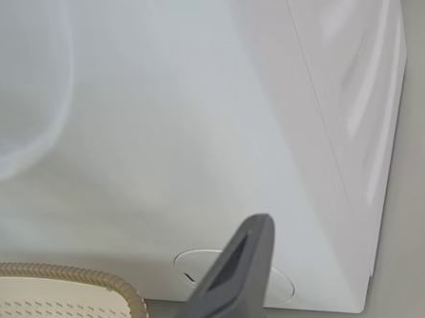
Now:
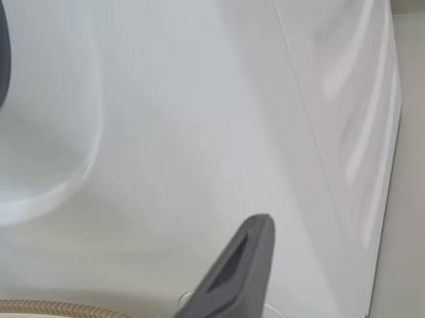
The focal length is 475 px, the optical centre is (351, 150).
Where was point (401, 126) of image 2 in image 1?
[406, 82]
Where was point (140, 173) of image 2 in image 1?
[120, 123]
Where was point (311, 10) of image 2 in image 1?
out of view
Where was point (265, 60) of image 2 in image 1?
out of view
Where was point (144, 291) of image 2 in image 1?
[136, 253]
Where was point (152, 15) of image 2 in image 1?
out of view
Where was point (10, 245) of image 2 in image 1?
out of view
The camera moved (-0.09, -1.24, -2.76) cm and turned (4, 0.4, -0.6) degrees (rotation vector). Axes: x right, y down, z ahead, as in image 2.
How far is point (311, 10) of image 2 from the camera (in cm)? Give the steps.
In image 1: out of view, so can't triangulate
Depth ≈ 31.0 cm
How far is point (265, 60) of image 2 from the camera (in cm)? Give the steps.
In image 1: out of view, so can't triangulate
Depth ≈ 24.8 cm
